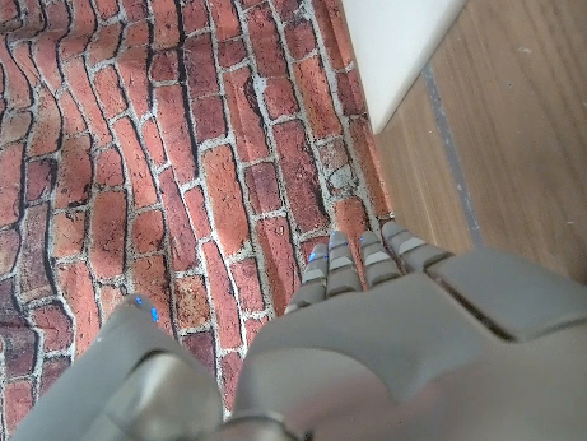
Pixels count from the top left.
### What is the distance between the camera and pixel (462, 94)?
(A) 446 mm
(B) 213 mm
B

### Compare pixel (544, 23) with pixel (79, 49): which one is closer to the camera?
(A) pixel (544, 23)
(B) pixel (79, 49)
A

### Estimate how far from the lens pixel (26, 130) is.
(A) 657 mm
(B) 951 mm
A

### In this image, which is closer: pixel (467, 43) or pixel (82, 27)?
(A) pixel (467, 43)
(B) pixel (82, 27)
A

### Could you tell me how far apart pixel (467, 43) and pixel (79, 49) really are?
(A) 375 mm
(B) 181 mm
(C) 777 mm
C

